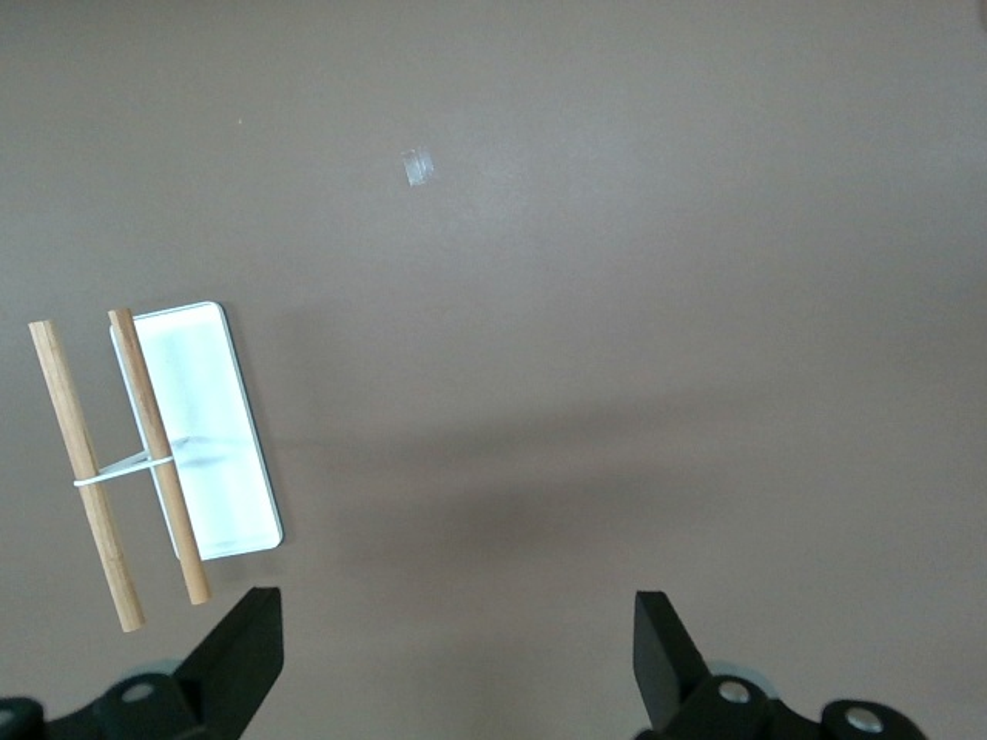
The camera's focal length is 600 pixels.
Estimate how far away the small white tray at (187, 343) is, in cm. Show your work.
Physical size ≈ 24.3 cm
Opposite edges: (176, 308), (244, 552)
Apparent size = √((244 - 176)² + (552 - 308)²) = 253 px
Depth = focal length · physical size / apparent size = 600 · 24.3 / 253 = 57.6 cm
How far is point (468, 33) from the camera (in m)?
0.513
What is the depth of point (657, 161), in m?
0.522
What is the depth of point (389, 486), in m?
0.572
